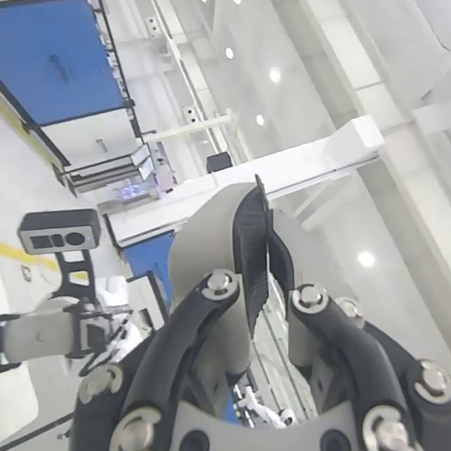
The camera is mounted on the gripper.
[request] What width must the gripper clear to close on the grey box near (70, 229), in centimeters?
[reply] 4.2 cm.
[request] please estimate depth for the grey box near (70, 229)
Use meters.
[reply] 0.343 m.
